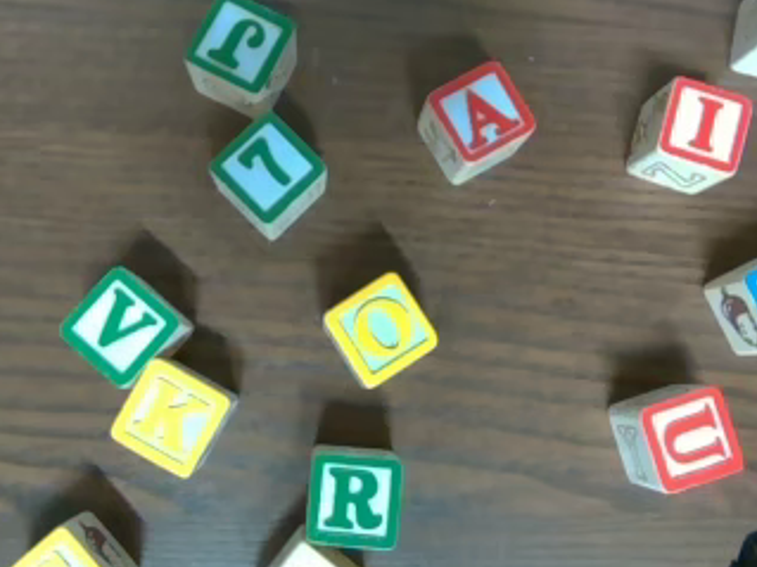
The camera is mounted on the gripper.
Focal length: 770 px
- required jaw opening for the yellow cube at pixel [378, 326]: 3.0 centimeters
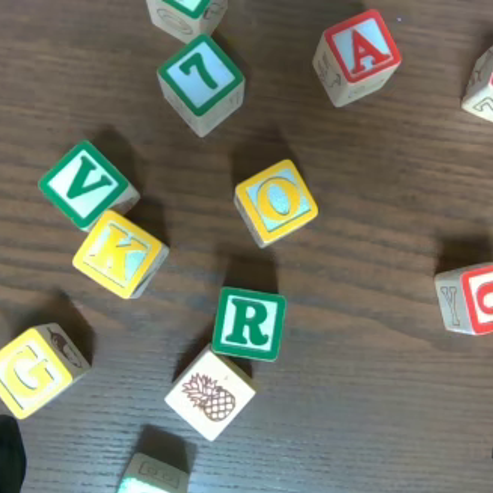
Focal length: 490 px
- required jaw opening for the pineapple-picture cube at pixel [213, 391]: 2.9 centimeters
